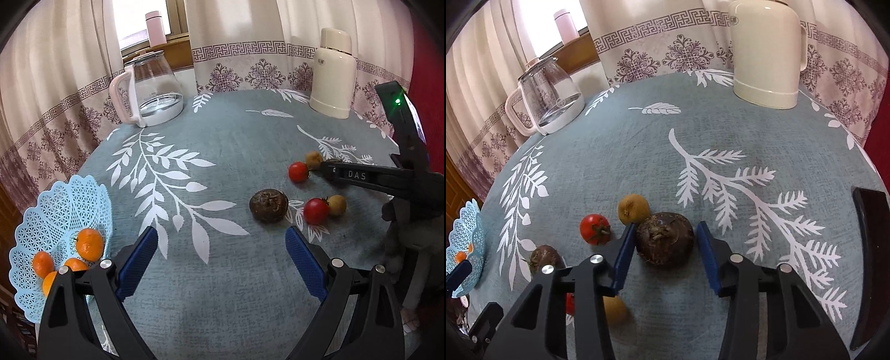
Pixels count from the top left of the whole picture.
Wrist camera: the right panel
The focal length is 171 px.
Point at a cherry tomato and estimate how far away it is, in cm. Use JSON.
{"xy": [593, 228], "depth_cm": 12.2}
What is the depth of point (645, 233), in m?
0.109
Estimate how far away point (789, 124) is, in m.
0.176
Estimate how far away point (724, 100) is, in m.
0.241
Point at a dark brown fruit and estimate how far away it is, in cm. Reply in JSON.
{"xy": [666, 239], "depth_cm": 10.3}
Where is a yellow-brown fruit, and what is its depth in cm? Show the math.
Position in the image: (634, 209)
Endpoints: (618, 214), (648, 204)
Span in pixels = √((648 - 618)² + (214 - 204)²) = 32 px
True span ≈ 2.5 cm
Depth = focal length × true span / span in pixels = 171 × 2.5 / 32 = 13.4 cm
